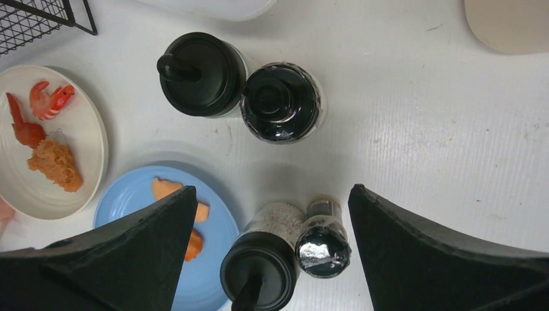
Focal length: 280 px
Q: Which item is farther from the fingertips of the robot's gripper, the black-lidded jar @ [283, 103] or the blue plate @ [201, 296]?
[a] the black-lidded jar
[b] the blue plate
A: [b]
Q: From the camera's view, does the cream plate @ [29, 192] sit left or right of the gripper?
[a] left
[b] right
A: [a]
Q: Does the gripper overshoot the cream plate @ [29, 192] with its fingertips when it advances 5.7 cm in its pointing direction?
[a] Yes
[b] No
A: [b]
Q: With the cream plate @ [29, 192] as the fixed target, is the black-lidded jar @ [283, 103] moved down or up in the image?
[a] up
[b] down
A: [b]
